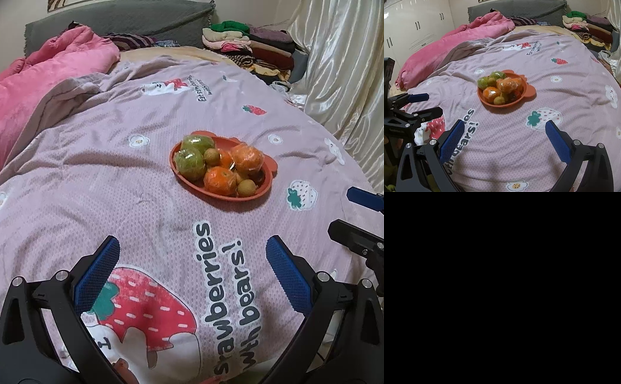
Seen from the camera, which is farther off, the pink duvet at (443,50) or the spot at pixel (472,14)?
the spot at pixel (472,14)

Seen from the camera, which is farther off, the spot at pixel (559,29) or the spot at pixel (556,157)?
the spot at pixel (559,29)

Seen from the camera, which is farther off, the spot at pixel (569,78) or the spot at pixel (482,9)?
the spot at pixel (482,9)

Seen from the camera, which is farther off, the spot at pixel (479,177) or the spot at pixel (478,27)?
the spot at pixel (478,27)

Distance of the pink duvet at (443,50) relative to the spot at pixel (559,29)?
149.4 centimetres

